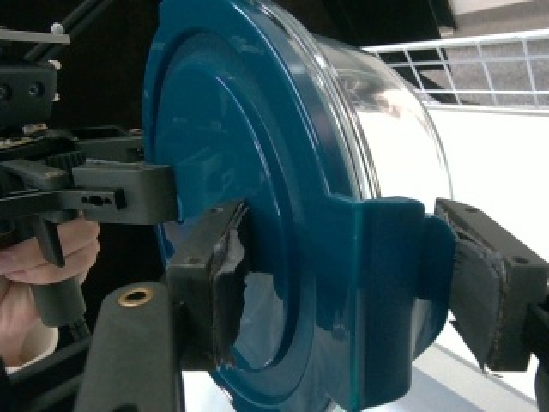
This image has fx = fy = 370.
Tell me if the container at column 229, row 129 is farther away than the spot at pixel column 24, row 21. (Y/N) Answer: N.
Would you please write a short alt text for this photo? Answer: Black gripper jaws close around the edge of a round, clear container with a teal lid.
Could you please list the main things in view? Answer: A clear container with a blue lid, black gripper parts, a person's hand and a white wire grid are in view.
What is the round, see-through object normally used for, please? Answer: Storing food
